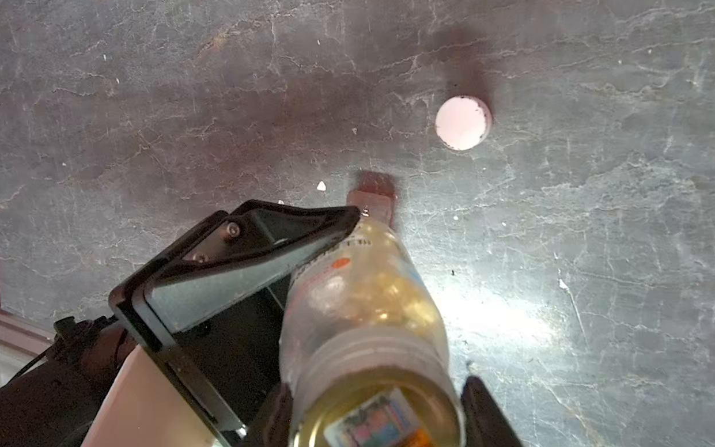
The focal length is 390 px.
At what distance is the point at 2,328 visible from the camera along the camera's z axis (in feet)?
1.980

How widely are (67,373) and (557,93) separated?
1.105 feet

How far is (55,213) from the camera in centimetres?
51.2

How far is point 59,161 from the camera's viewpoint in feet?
1.604

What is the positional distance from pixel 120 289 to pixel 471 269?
0.255m

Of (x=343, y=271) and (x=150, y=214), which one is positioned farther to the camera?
(x=150, y=214)

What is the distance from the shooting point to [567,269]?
0.304 m

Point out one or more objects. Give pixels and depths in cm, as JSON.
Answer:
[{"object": "table", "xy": [662, 27], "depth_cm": 24.5}]

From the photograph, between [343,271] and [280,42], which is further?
[280,42]

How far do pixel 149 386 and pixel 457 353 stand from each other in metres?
0.256

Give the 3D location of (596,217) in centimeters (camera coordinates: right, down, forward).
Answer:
(18.0, -0.5, 28.8)

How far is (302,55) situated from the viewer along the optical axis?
34.3 centimetres

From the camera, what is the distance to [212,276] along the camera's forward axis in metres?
0.147

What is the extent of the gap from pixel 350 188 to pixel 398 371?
10.92 inches

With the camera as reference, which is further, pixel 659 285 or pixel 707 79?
pixel 659 285

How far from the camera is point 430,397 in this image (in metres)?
0.086

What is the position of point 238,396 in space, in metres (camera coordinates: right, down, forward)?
(-0.050, 0.067, 0.173)

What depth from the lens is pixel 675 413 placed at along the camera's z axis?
0.300 meters
